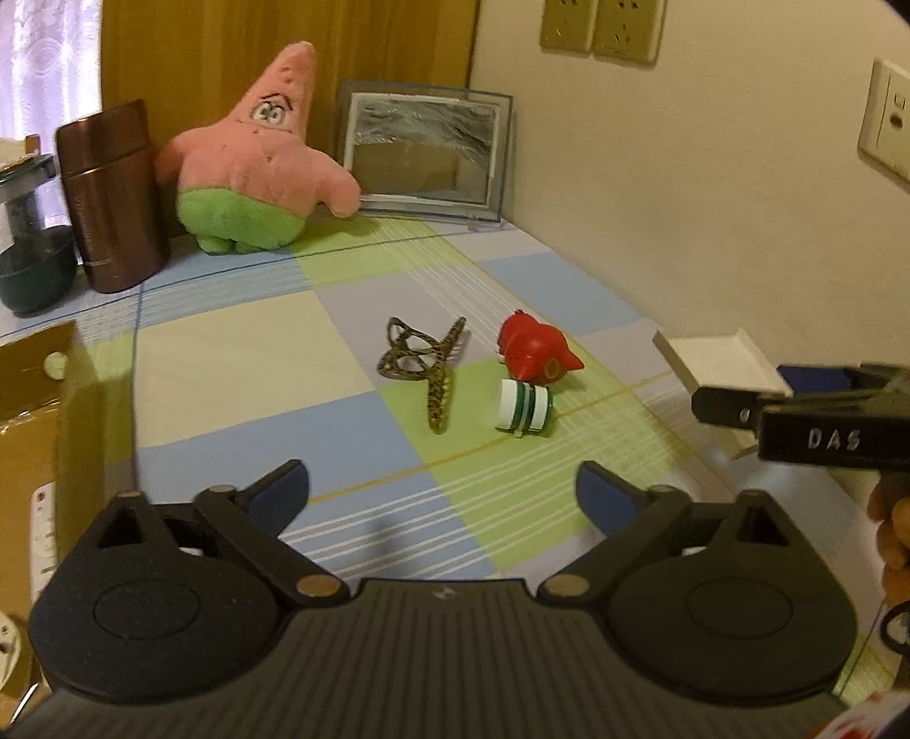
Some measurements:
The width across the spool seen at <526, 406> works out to 3.3 centimetres.
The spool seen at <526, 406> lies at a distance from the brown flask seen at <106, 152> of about 44.2 centimetres.
